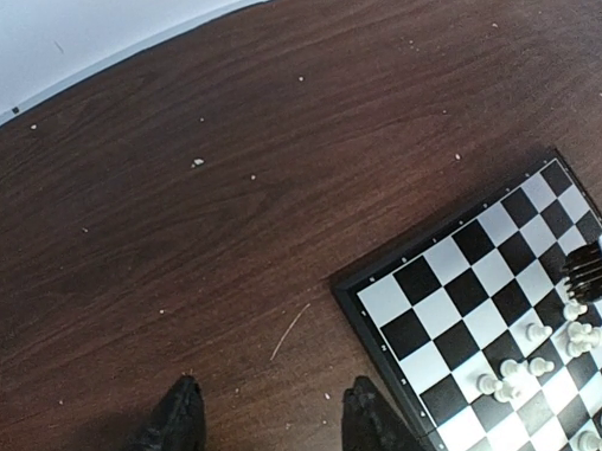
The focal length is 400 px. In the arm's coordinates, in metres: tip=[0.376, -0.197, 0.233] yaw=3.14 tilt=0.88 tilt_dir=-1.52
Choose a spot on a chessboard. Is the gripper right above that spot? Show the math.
Chessboard: at (441, 310)
Going straight down, the gripper lands at: (291, 379)
Gap right in the picture ≈ 0.122 m
Gap up in the picture ≈ 0.048 m
Picture right, in the arm's axes = (cos(yaw), sin(yaw)) = (cos(3.14), sin(3.14)) = (-1.000, 0.002)
Picture up, in the arm's axes = (-sin(yaw), cos(yaw)) = (-0.002, -1.000)
Move = gap right * picture right + gap up * picture up = 0.122 * (-1.000, 0.002) + 0.048 * (-0.002, -1.000) = (-0.122, -0.048) m
Goal = tip + move = (0.376, -0.197) + (-0.122, -0.048) = (0.254, -0.245) m
Length of the move = sqrt((-0.122)^2 + (-0.048)^2) = 0.131 m
Lined up (within 0.02 m)? 0.131 >= 0.02, so no
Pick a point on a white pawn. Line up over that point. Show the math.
White pawn: at (538, 366)
Going straight down, the gripper lands at: (291, 379)
Gap right in the picture ≈ 0.208 m
Gap up in the picture ≈ -0.011 m (measured parallel to the ground, though from here the point appears above the landing spot)
Picture right, in the arm's axes = (cos(yaw), sin(yaw)) = (cos(3.14), sin(3.14)) = (-1.000, 0.002)
Picture up, in the arm's axes = (-sin(yaw), cos(yaw)) = (-0.002, -1.000)
Move = gap right * picture right + gap up * picture up = 0.208 * (-1.000, 0.002) + (-0.011) * (-0.002, -1.000) = (-0.208, 0.011) m
Goal = tip + move = (0.376, -0.197) + (-0.208, 0.011) = (0.168, -0.186) m
Length of the move = sqrt((-0.208)^2 + 0.011^2) = 0.208 m
Lined up to begin with (within 0.02 m)? 0.208 >= 0.02, so no
